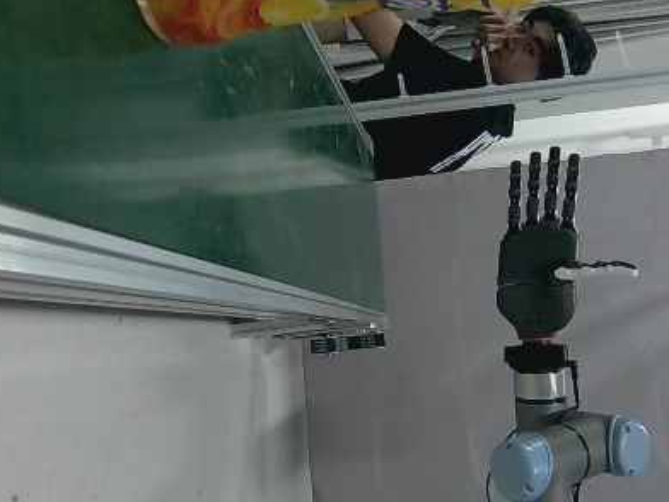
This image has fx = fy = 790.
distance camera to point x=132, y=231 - 0.31 meters
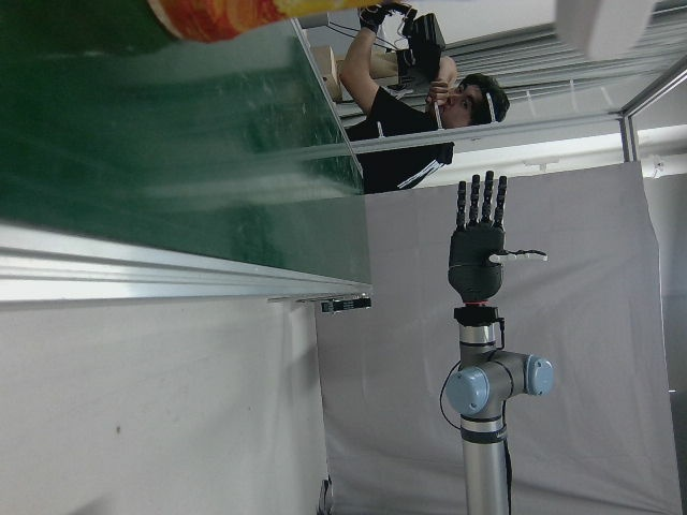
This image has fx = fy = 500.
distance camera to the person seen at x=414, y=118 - 1.61 meters
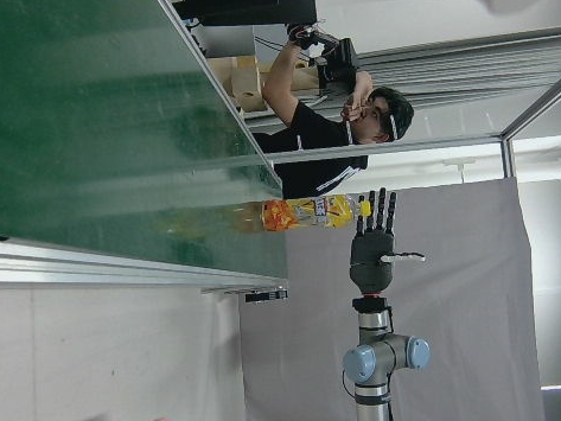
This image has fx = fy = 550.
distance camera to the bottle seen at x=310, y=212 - 1.22 meters
